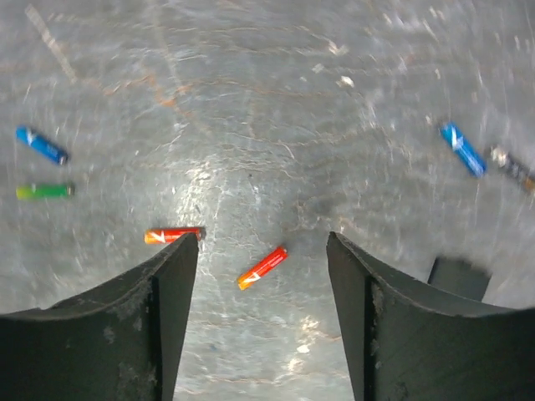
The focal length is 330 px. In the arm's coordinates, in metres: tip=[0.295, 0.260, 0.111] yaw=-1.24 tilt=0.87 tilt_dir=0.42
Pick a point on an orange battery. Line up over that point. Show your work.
Orange battery: at (279, 254)
Spot straight below the gripper: (275, 223)
Error right in the image ~ 0.004 m
Error up in the image ~ -0.022 m
Image right, in the arm's axes = (cos(yaw), sin(yaw)) = (cos(-1.24), sin(-1.24)) = (0.325, -0.946)
Image up, in the arm's axes = (-sin(yaw), cos(yaw)) = (0.946, 0.325)
Move = error right * image right + error up * image up = 0.004 * (0.325, -0.946) + (-0.022) * (0.946, 0.325) = (-0.020, -0.011) m
Target = tip + move = (0.295, 0.260) + (-0.020, -0.011) = (0.275, 0.249) m
Length of the move = sqrt((-0.020)**2 + (-0.011)**2) = 0.023 m
Lined up already (within 0.02 m)? 0.023 >= 0.02, so no
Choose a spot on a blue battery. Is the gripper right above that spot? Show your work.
Blue battery: at (27, 135)
Spot straight below the gripper: (275, 223)
Error right in the image ~ -0.192 m
Error up in the image ~ 0.068 m
Image right, in the arm's axes = (cos(yaw), sin(yaw)) = (cos(-1.24), sin(-1.24)) = (0.325, -0.946)
Image up, in the arm's axes = (-sin(yaw), cos(yaw)) = (0.946, 0.325)
Move = error right * image right + error up * image up = -0.192 * (0.325, -0.946) + 0.068 * (0.946, 0.325) = (0.002, 0.204) m
Target = tip + move = (0.295, 0.260) + (0.002, 0.204) = (0.297, 0.464) m
Length of the move = sqrt(0.002**2 + 0.204**2) = 0.204 m
Lined up (within 0.02 m)? 0.204 >= 0.02, so no
